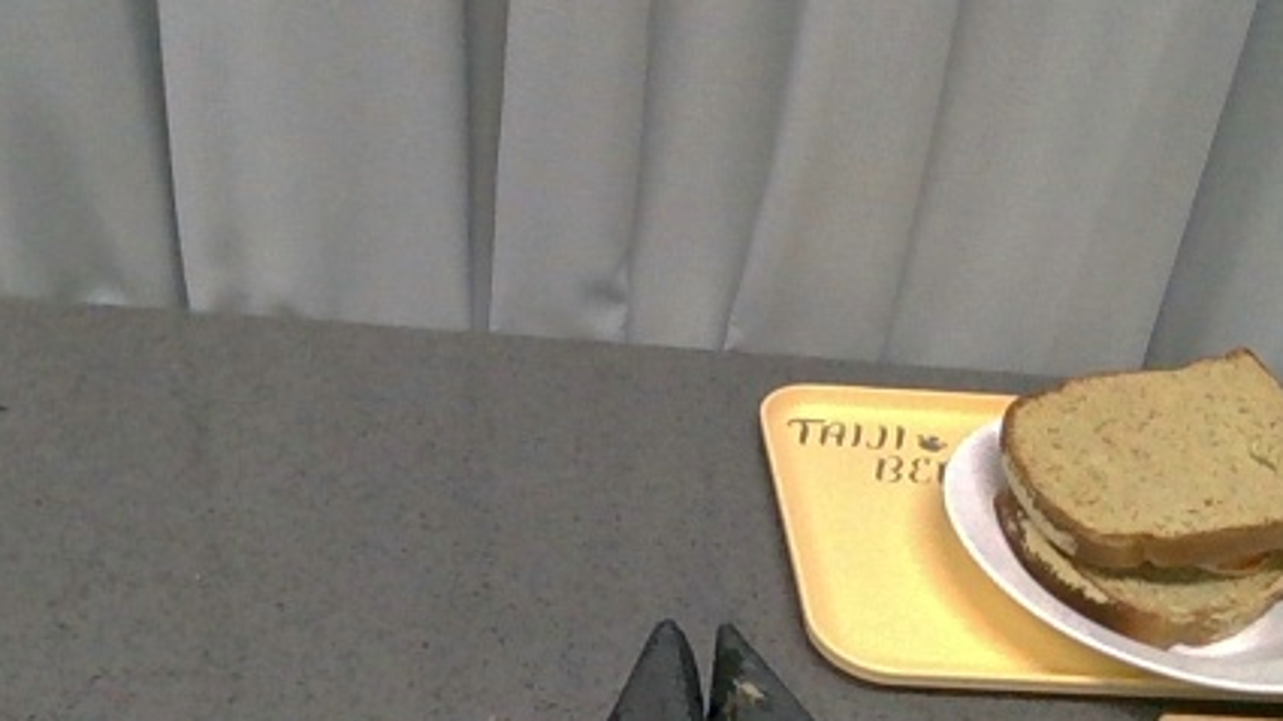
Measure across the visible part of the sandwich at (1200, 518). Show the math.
Real size ≈ 12.4 cm
Endpoints: (1117, 376), (1258, 616)
Size in pixels = √((1258 - 1117)² + (616 - 376)²) = 278 px
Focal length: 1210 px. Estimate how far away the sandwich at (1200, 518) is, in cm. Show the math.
Depth = focal length × real size / size in pixels = 1210 × 12.4 / 278 = 54.0 cm
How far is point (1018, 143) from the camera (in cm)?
65.6
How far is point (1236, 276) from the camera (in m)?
0.71
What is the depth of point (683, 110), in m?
0.65
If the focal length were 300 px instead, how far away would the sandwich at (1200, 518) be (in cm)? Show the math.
Depth = focal length × real size / size in pixels = 300 × 12.4 / 278 = 13.4 cm
